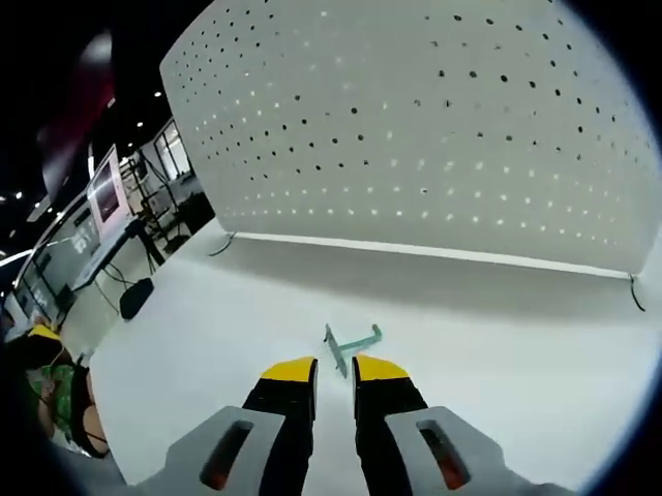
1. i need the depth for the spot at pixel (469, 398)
4 inches
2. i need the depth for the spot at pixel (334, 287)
9 inches
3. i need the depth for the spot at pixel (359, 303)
8 inches
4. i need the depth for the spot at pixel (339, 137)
7 inches
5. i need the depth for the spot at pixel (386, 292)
8 inches
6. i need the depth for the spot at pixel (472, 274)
7 inches
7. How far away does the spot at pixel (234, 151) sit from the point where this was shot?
9 inches
